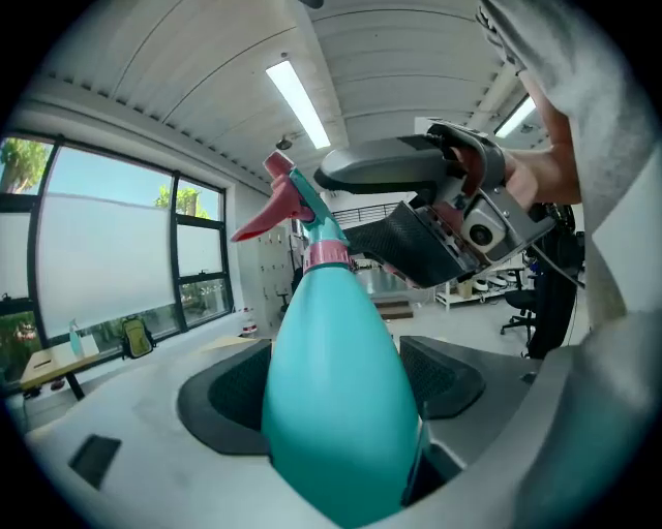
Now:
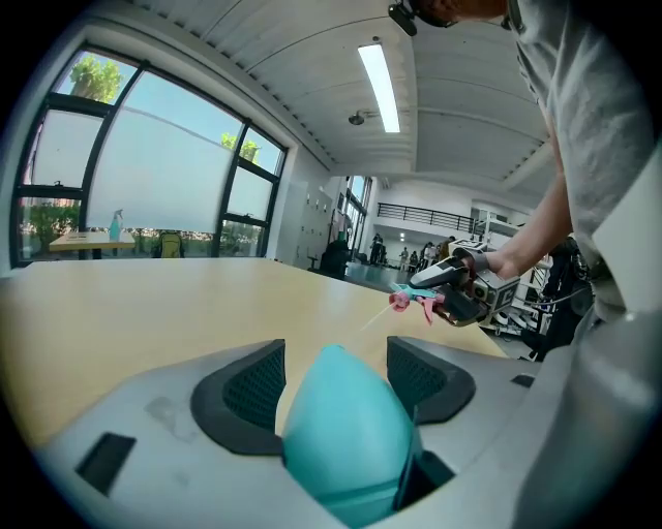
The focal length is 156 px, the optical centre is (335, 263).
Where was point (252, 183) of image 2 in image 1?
[198, 237]
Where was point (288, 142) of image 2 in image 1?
[223, 183]
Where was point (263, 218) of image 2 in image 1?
[219, 269]
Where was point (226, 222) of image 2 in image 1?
[183, 286]
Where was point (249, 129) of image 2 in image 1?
[180, 181]
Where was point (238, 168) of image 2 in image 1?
[179, 227]
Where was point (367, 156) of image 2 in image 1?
[306, 175]
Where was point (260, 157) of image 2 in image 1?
[201, 204]
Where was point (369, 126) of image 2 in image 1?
[299, 147]
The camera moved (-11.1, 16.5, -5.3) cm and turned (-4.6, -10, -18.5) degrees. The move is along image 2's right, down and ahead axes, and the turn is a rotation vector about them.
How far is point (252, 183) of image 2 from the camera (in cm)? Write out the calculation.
Match in image 1: (198, 237)
Lens distortion: too large to triangulate
Depth by eye ≈ 214.4 cm
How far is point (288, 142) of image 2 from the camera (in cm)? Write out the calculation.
Match in image 1: (223, 183)
Lens distortion: too large to triangulate
Depth by eye ≈ 225.3 cm
